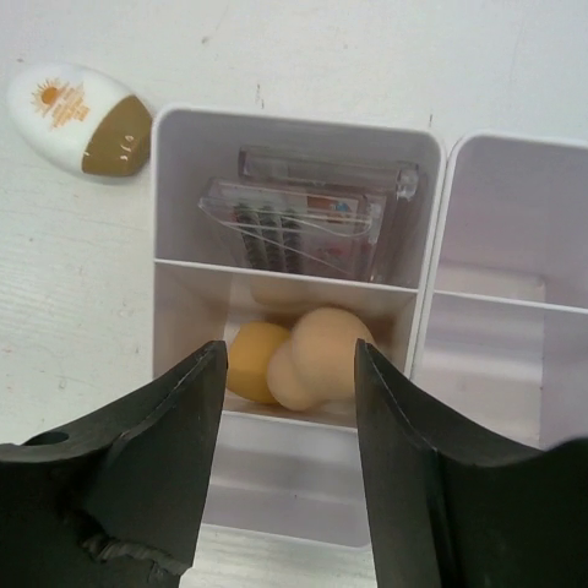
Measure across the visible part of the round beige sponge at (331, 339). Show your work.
Actual span ≈ 3.6 cm
Edges: (312, 392), (342, 310)
Apparent span = √((342 - 312)² + (392 - 310)²) = 87 px
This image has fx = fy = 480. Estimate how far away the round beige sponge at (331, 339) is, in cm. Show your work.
Depth = focal length · actual span / apparent span = 480 · 3.6 / 87 = 19.9 cm
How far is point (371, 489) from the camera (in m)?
0.111
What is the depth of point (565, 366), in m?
0.241
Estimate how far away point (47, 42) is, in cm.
31.6
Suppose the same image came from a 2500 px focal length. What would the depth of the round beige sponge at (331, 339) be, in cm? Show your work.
Depth = focal length · actual span / apparent span = 2500 · 3.6 / 87 = 103.4 cm
